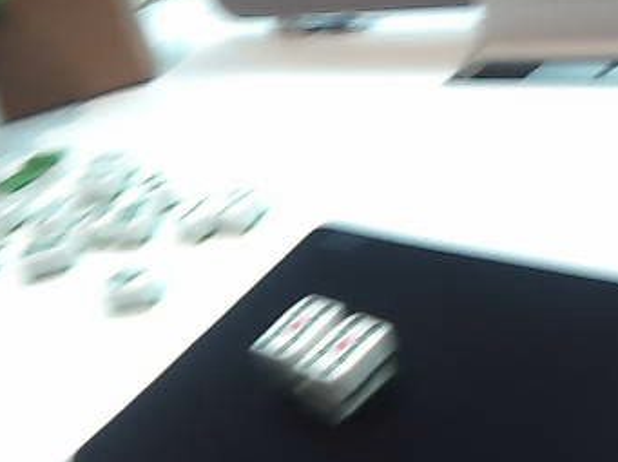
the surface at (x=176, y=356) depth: 0.608 metres
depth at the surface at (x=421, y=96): 0.852 metres
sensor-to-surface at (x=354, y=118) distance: 0.857 metres
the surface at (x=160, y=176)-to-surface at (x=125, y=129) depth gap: 0.185 metres
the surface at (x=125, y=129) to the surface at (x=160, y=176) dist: 0.209 metres
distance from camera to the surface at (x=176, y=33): 1.263 metres
